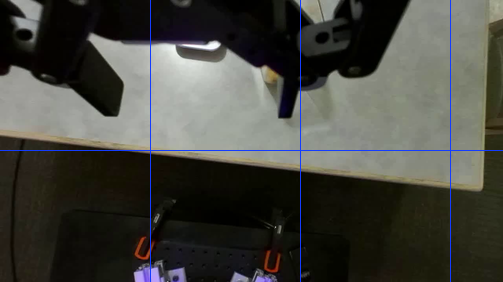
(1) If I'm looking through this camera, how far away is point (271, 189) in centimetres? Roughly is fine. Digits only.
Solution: 137
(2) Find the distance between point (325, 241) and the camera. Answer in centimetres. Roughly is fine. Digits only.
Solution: 59
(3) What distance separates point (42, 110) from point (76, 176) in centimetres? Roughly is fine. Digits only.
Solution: 85
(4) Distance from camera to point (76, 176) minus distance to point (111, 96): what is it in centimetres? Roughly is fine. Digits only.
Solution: 115
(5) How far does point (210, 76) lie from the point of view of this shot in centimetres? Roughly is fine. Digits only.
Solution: 61
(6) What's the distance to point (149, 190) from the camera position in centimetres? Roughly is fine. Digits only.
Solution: 133
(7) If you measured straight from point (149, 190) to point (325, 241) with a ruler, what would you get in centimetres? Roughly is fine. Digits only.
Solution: 96
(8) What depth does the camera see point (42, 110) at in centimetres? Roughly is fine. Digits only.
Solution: 58
